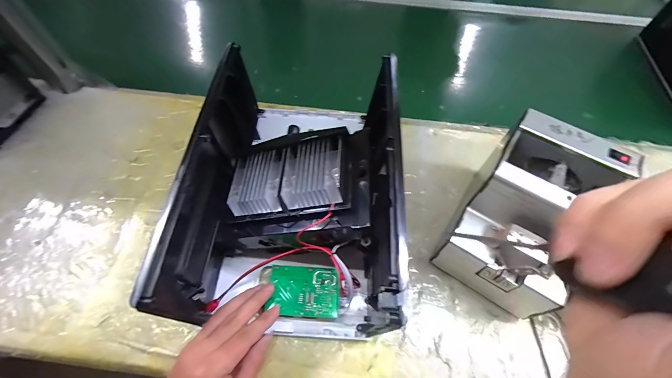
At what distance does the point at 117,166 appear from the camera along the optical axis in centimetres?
44.8

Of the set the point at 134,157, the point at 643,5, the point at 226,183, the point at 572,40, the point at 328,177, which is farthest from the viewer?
the point at 643,5

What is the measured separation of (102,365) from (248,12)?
3.091ft

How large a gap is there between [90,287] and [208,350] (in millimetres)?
196

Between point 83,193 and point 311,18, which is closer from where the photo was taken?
point 83,193

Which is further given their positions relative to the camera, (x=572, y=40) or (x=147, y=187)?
(x=572, y=40)

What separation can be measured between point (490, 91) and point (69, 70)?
38.88 inches

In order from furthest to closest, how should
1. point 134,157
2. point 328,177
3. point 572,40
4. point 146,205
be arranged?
point 572,40 > point 134,157 > point 146,205 > point 328,177

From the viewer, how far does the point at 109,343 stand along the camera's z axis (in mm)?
322

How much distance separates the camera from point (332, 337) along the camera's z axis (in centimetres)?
33.4

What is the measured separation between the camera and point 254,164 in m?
0.35

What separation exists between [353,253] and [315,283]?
6.4 centimetres

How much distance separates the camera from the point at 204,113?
1.064ft

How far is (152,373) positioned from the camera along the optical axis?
317 millimetres

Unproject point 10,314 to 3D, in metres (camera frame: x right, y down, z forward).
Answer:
(-0.374, 0.144, 0.336)

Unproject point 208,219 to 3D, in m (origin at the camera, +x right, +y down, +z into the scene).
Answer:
(-0.147, 0.035, 0.338)

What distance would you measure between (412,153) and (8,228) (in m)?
0.57

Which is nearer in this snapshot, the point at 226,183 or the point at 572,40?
the point at 226,183

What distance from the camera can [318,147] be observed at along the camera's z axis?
331mm

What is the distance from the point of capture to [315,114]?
1.649ft

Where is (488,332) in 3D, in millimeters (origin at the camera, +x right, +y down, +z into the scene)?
(181, 170, 348)

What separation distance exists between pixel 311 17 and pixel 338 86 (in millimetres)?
325

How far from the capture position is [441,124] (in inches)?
20.63
